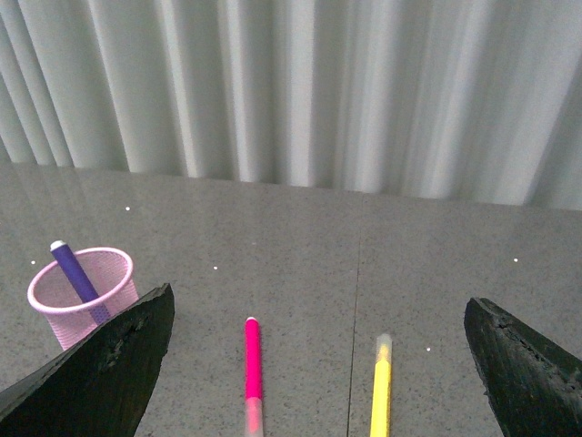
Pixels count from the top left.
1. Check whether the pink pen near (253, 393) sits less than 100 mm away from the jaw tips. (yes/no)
no
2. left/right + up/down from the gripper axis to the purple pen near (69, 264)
left 200 mm, then down 118 mm
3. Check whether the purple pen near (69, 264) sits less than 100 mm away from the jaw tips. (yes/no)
no
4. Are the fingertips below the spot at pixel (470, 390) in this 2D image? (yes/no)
no
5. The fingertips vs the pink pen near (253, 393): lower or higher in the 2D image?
higher
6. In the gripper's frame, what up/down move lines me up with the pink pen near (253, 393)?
down 219 mm
